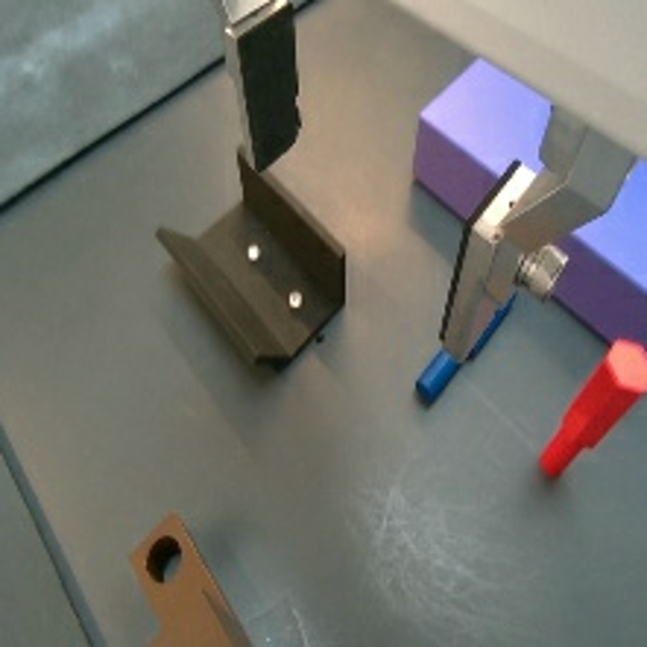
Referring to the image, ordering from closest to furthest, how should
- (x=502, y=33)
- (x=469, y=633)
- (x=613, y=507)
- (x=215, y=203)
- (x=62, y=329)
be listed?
1. (x=502, y=33)
2. (x=469, y=633)
3. (x=613, y=507)
4. (x=62, y=329)
5. (x=215, y=203)

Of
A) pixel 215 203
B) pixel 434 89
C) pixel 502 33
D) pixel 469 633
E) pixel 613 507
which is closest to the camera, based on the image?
pixel 502 33

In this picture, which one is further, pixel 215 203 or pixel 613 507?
pixel 215 203

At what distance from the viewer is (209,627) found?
0.575ft

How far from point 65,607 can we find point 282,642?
0.408 feet

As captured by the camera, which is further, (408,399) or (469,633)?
(408,399)

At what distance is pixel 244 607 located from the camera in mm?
270

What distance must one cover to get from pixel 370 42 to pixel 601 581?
17.34 inches

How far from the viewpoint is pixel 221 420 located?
321 mm

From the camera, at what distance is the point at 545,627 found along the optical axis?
10.25 inches

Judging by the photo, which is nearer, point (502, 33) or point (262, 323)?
point (502, 33)

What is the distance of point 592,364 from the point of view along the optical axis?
331 millimetres

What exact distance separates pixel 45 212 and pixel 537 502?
0.435 metres

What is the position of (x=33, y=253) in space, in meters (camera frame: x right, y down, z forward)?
(-0.245, -0.045, 0.389)

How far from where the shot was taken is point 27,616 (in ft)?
0.816

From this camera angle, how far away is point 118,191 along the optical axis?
41.7 cm

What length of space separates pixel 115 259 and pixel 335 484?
23.3 centimetres

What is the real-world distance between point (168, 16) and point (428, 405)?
0.391 metres

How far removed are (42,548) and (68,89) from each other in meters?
0.314

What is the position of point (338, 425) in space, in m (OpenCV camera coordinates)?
(0.010, 0.053, 0.317)

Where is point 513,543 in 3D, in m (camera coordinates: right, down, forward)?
(0.119, 0.103, 0.281)

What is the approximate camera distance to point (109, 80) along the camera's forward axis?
44.3 centimetres

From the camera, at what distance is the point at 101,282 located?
0.374 m
